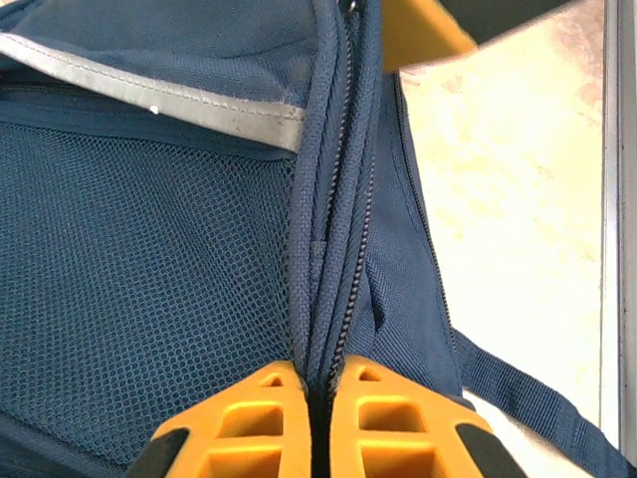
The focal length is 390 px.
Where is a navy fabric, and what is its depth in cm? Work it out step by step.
Location: (533, 403)
Edge pixels: (530, 427), (555, 391)
Span in pixels = √((555 - 530)² + (427 - 391)²) = 44 px
Actual span ≈ 2.4 cm
Depth = focal length × actual span / span in pixels = 390 × 2.4 / 44 = 21.3 cm
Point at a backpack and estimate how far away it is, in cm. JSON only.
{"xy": [213, 213], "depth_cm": 12.9}
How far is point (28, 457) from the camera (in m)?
0.12
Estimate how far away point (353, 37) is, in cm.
9.8
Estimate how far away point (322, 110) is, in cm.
9.1
